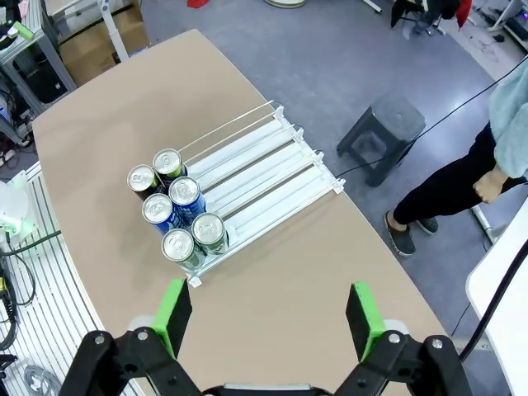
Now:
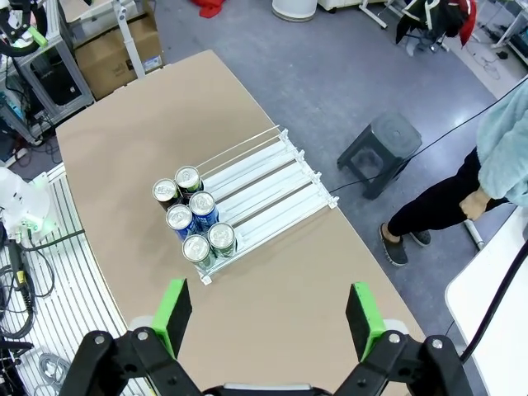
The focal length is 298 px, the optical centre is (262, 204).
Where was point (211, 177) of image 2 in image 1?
[198, 163]
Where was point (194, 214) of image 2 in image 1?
[175, 205]
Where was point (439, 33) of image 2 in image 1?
[435, 15]
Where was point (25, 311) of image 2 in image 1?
[7, 320]
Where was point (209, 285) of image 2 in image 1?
[199, 287]
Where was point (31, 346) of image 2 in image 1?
[15, 358]
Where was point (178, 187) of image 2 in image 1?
[157, 174]
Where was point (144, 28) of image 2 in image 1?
[130, 19]
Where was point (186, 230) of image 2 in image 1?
[167, 224]
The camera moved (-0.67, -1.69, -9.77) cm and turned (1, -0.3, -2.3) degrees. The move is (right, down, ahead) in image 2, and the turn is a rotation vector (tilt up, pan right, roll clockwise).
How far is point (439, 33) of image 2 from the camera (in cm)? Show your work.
Match in image 1: (435, 15)
Lens distortion: too large to triangulate
Depth ≈ 196.8 cm
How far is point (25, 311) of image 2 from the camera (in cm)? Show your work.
Match in image 1: (7, 320)
Lens distortion: too large to triangulate
Depth ≈ 69.7 cm
